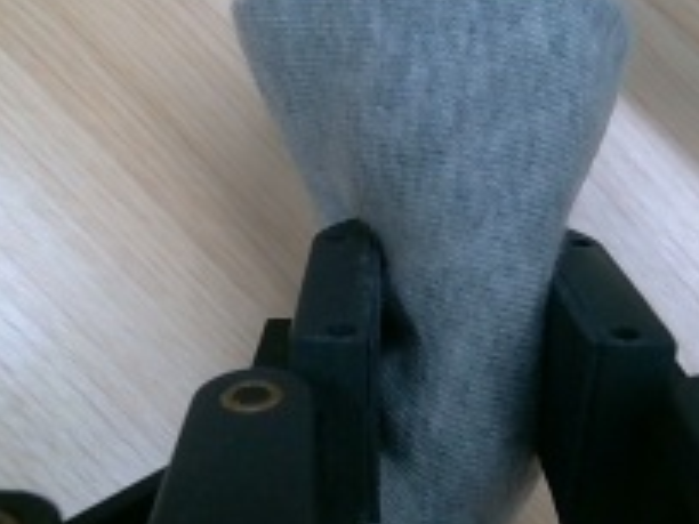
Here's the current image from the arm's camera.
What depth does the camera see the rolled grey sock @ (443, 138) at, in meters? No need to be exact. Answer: Close to 0.08 m.
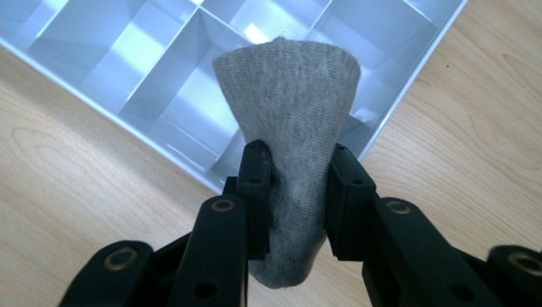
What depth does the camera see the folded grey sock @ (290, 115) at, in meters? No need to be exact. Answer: Close to 0.08 m.
